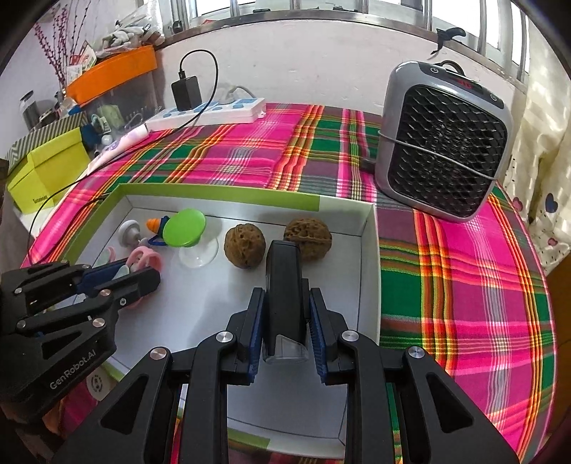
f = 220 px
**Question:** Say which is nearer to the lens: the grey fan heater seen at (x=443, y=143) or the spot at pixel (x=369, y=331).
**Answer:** the spot at pixel (x=369, y=331)

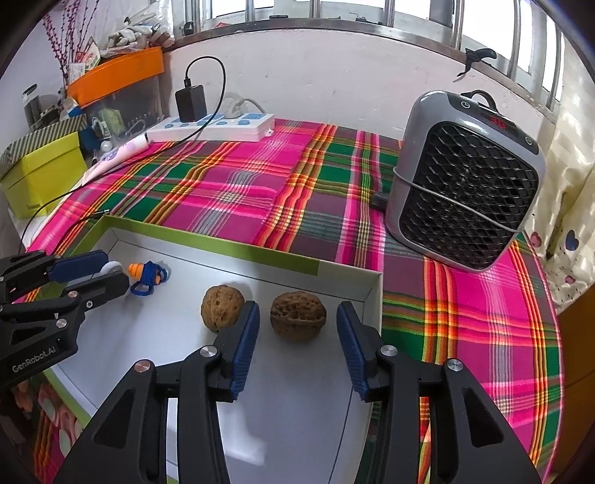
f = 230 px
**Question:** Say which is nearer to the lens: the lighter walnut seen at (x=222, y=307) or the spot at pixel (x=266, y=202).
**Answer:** the lighter walnut seen at (x=222, y=307)

